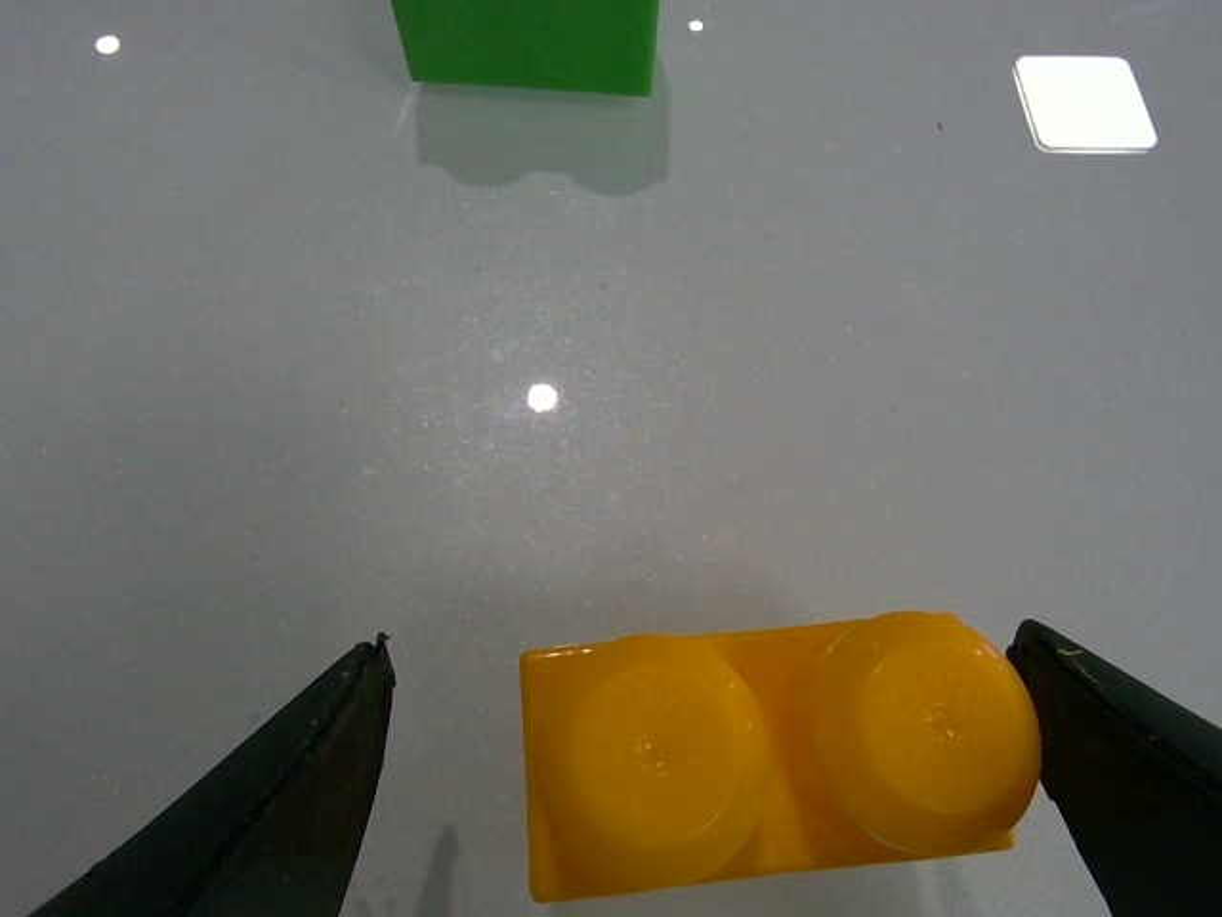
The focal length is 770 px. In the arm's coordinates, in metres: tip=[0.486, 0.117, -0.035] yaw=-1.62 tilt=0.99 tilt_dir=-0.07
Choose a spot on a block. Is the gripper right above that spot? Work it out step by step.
Block: at (875, 740)
Where the gripper would land: (678, 630)
Gap right in the picture ≈ 0.019 m
Gap up in the picture ≈ -0.016 m
Picture right, in the arm's axes = (cos(yaw), sin(yaw)) = (cos(-1.62), sin(-1.62)) = (-0.049, -0.999)
Picture up, in the arm's axes = (-sin(yaw), cos(yaw)) = (0.999, -0.049)
Move = gap right × picture right + gap up × picture up = 0.019 × (-0.049, -0.999) + (-0.016) × (0.999, -0.049) = (-0.017, -0.018) m
Target = tip + move = (0.486, 0.117) + (-0.017, -0.018) = (0.469, 0.099) m
Length of the move = √((-0.017)² + (-0.018)²) = 0.025 m
Lined up (within 0.02 m)? 0.025 ≥ 0.02, so no
